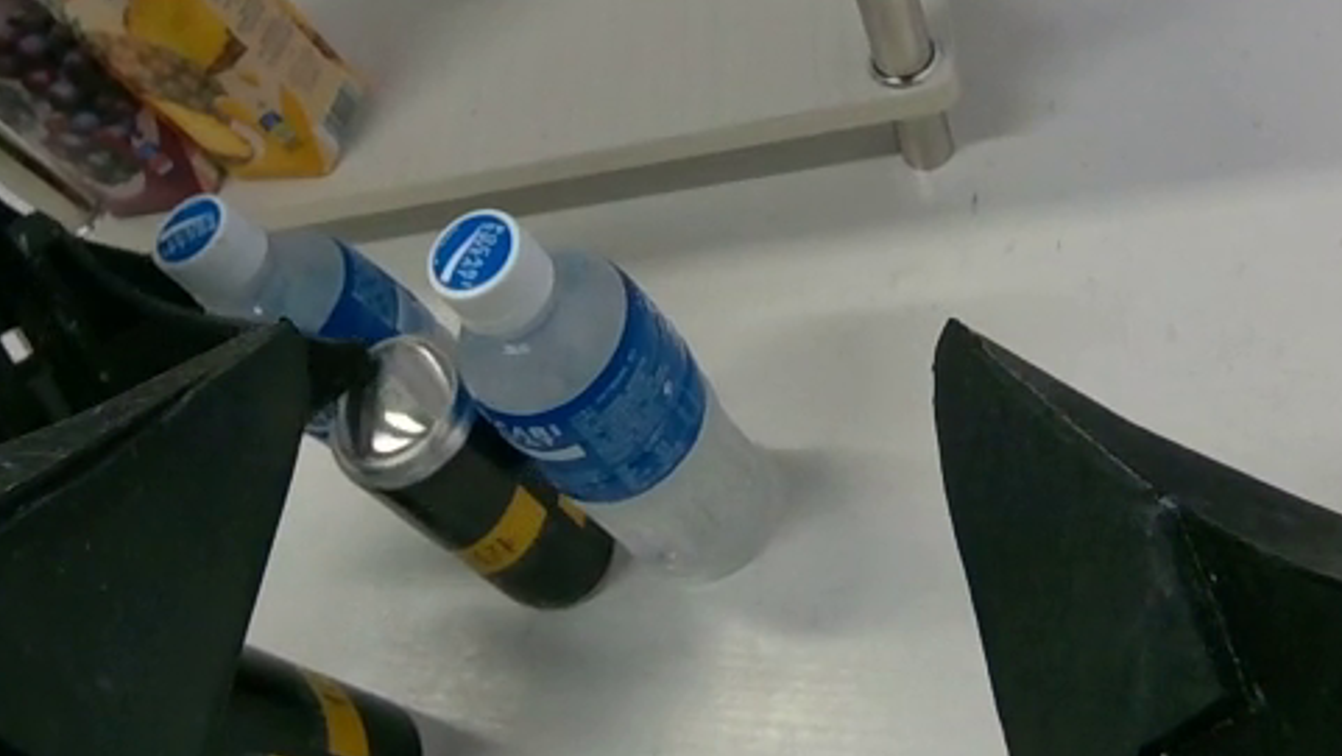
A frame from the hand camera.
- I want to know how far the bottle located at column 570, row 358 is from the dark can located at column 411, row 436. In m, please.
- approximately 0.067 m
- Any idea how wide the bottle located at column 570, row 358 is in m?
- approximately 0.061 m
